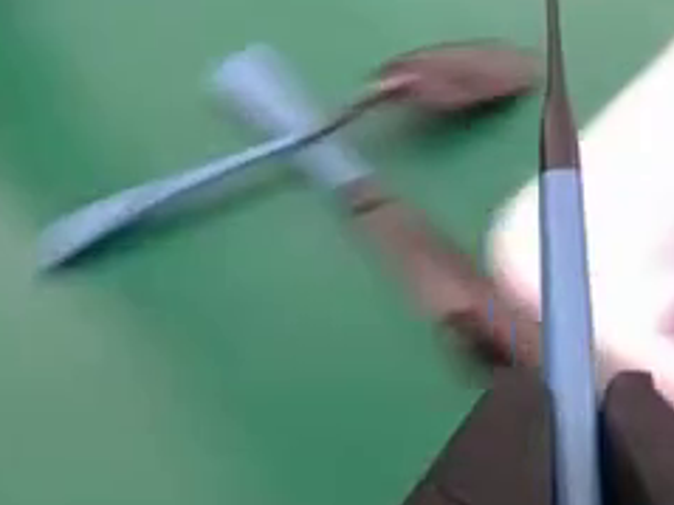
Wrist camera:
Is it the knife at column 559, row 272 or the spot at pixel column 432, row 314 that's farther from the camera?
the spot at pixel column 432, row 314

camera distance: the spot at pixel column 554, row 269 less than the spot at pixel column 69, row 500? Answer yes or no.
yes

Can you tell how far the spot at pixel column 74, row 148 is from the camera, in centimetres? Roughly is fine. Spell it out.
thirty-six centimetres

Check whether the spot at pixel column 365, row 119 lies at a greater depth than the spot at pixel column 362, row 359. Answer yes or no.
yes

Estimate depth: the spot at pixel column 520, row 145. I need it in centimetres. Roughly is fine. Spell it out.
twenty-seven centimetres

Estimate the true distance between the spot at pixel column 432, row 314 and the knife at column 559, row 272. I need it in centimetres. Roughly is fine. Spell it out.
thirteen centimetres

